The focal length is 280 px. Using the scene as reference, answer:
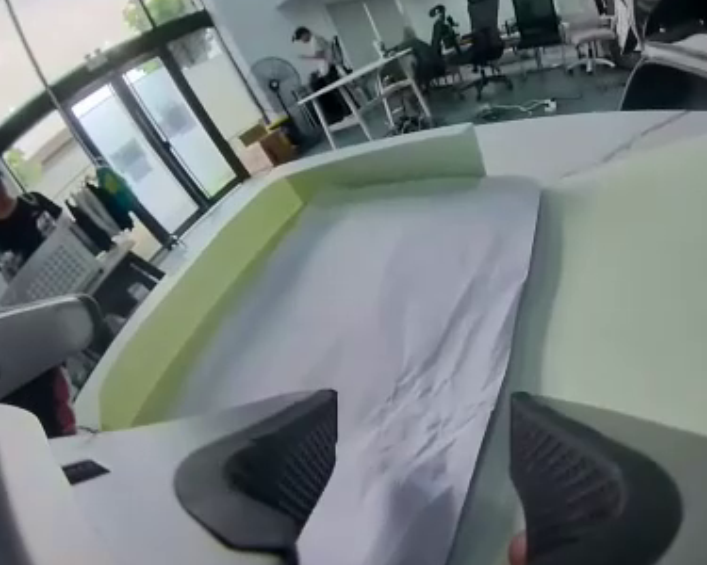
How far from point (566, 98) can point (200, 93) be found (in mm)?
5316

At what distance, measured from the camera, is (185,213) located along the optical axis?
14.746 ft

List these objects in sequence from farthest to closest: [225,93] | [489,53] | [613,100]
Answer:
[225,93], [489,53], [613,100]

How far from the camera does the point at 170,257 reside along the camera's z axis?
388.7cm

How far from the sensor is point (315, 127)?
489.0cm

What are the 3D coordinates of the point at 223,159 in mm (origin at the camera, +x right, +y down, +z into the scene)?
(-2320, -2054, 4704)

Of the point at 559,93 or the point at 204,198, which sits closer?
the point at 559,93

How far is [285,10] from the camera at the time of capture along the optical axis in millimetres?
4243

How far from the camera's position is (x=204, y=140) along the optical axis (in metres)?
4.42

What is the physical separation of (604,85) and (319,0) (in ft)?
19.38

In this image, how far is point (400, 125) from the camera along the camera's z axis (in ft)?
8.08

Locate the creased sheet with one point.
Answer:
[378,313]

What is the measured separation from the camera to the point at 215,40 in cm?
402.2

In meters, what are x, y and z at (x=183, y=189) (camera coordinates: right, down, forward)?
(-2.799, -1.428, 4.406)

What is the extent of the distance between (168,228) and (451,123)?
14.416ft

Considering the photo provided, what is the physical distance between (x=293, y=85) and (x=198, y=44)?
72.65 inches

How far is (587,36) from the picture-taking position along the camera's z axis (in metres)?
1.75
